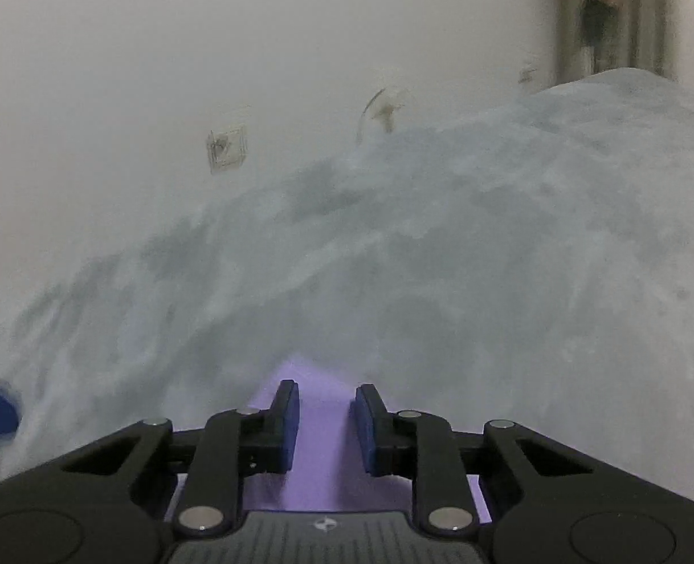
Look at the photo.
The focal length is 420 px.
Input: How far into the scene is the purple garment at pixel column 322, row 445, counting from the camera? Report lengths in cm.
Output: roughly 13.7 cm
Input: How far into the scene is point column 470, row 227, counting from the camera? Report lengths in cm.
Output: roughly 27.3 cm
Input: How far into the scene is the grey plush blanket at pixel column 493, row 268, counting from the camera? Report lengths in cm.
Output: roughly 24.1 cm
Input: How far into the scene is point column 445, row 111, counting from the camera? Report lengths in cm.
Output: roughly 135.5 cm
